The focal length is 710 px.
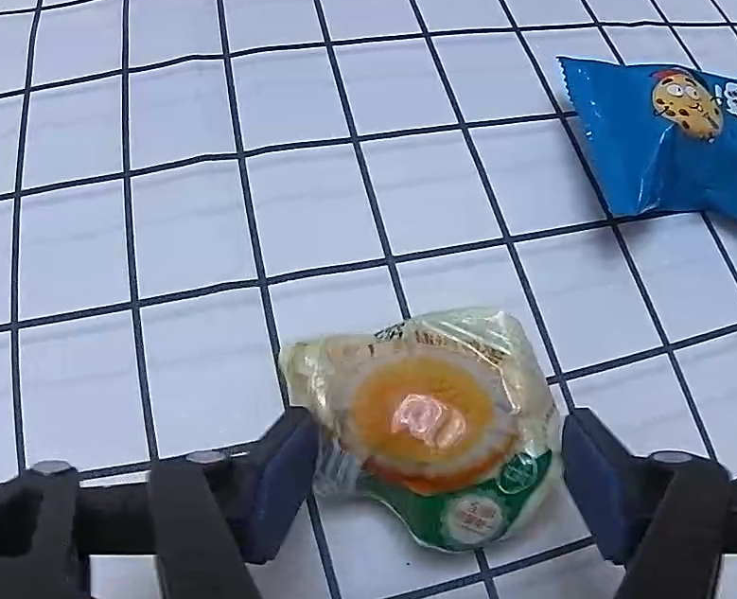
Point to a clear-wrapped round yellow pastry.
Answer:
[429,417]

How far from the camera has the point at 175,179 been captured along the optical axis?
211 mm

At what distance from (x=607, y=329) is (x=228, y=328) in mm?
109

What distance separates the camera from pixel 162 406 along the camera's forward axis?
0.179 metres

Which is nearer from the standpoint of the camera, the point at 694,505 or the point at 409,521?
the point at 694,505

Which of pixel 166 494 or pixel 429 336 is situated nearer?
pixel 166 494

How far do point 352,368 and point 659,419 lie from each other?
0.094 m

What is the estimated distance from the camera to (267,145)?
22.0cm

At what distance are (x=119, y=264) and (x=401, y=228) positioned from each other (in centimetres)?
8.4

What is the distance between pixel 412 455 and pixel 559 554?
0.191 feet

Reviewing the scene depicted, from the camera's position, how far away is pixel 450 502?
0.473ft

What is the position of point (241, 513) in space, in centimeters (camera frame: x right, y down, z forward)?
(-1.9, 3.1, 9.9)

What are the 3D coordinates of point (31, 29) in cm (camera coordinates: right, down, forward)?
(-13.2, -10.1, 23.7)

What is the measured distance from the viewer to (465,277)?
20.4cm

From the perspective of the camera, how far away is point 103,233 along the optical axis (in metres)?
0.201

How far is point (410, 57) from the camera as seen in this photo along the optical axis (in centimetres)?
24.4

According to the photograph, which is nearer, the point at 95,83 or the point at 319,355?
the point at 319,355

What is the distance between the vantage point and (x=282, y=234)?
0.206 meters
